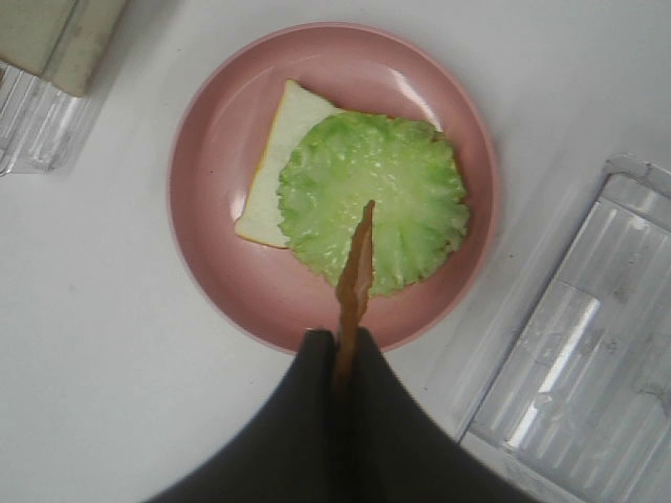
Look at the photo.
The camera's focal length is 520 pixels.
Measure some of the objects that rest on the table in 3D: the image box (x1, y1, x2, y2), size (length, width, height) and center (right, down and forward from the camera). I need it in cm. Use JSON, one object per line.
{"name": "pink plate", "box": [170, 23, 497, 351], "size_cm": [20.0, 19.9, 2.8], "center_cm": [-0.3, -4.1, 33.7]}

